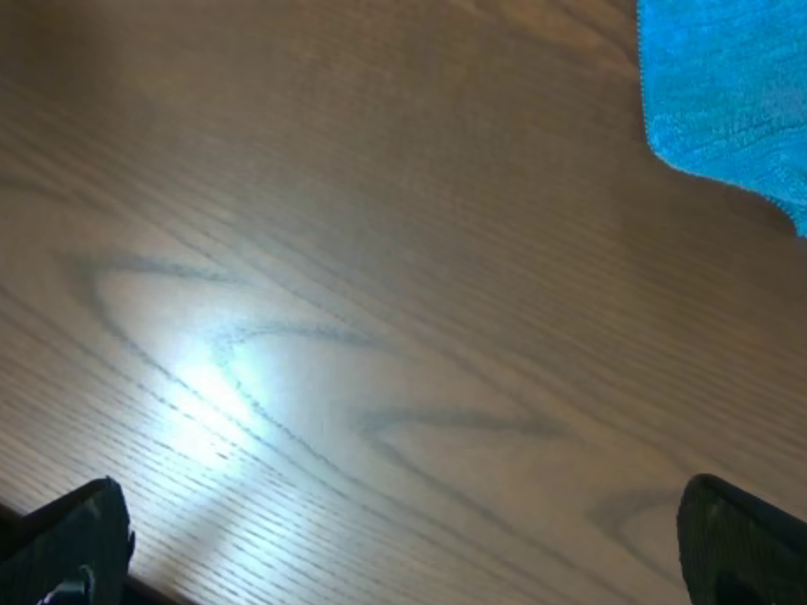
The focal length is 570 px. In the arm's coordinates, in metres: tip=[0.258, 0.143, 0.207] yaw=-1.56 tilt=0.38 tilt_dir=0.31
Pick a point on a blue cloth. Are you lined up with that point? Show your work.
Blue cloth: at (804, 88)
Going straight down, the gripper lands at: (444, 352)
Offset right in the image ≈ 0.157 m
Offset up in the image ≈ 0.125 m
Image right, in the arm's axes = (cos(yaw), sin(yaw)) = (cos(-1.56), sin(-1.56)) = (0.011, -1.000)
Image up, in the arm's axes = (-sin(yaw), cos(yaw)) = (1.000, 0.011)
Move = offset right × image right + offset up × image up = 0.157 × (0.011, -1.000) + 0.125 × (1.000, 0.011) = (0.127, -0.156) m
New position = tip + move = (0.258, 0.143) + (0.127, -0.156) = (0.385, -0.013) m
Length of the move = √(0.127² + (-0.156)²) = 0.201 m
Lined up (within 0.02 m)? 0.201 ≥ 0.02, so no
